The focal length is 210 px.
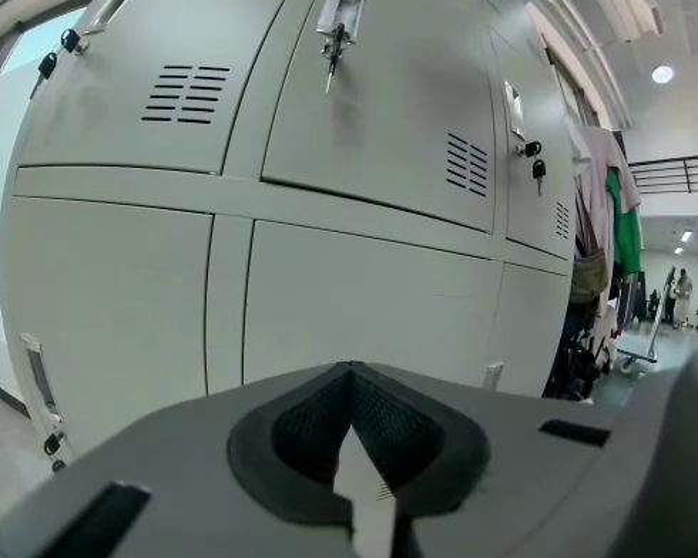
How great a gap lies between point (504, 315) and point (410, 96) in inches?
11.72

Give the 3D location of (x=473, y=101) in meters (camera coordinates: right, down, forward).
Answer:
(0.162, -0.224, 0.200)

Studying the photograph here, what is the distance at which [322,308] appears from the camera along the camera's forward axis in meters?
0.18

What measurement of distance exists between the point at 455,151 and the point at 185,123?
26.1 cm

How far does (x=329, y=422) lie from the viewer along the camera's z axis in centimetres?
8.9

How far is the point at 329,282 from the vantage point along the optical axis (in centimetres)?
17.6

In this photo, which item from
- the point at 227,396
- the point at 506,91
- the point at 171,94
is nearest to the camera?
the point at 227,396

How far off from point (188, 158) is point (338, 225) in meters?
0.13

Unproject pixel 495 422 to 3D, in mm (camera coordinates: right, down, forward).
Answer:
(49, 49, 58)

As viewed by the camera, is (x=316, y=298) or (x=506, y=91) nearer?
(x=316, y=298)

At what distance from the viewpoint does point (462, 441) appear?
2.02 inches

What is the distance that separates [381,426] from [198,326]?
14.8 centimetres

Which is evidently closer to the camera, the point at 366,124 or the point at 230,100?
the point at 230,100

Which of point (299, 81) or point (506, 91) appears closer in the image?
point (299, 81)

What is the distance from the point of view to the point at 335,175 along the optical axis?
6.43 inches

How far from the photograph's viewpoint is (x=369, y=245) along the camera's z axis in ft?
0.60

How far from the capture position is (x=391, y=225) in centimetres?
18.6

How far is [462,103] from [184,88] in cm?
29.5

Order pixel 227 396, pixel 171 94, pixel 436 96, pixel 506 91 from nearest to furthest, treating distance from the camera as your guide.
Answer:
pixel 227 396
pixel 171 94
pixel 436 96
pixel 506 91

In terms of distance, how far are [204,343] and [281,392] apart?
112 mm

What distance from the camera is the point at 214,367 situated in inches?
6.13

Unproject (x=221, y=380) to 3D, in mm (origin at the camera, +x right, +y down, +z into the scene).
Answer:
(-107, 88, 159)

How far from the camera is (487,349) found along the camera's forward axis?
0.26 m
